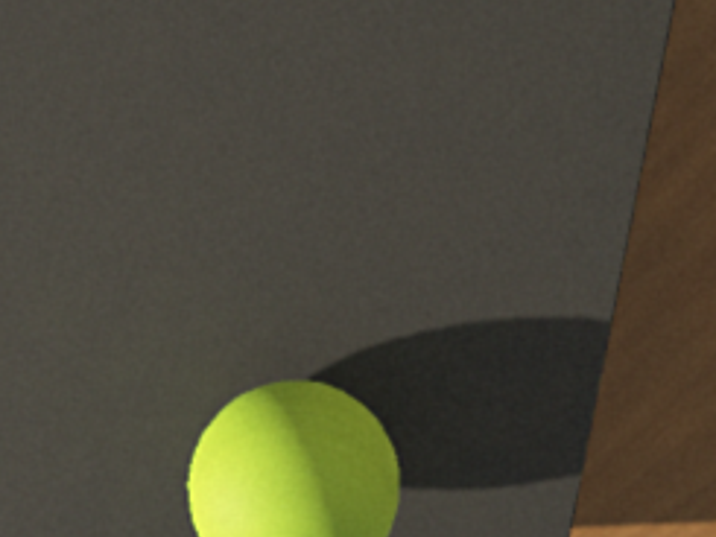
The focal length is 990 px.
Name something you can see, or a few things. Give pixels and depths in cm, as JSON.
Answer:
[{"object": "ball", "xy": [293, 488], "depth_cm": 18.1}, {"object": "box", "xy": [238, 243], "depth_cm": 20.3}]

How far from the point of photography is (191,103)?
191 millimetres

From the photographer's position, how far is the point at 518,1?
0.184m

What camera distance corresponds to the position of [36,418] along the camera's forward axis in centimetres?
22.1

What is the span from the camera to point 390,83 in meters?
0.190

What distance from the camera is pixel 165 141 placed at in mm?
194

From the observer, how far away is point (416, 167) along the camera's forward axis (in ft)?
0.646

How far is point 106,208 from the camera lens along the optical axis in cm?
20.0

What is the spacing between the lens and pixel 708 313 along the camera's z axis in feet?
1.004
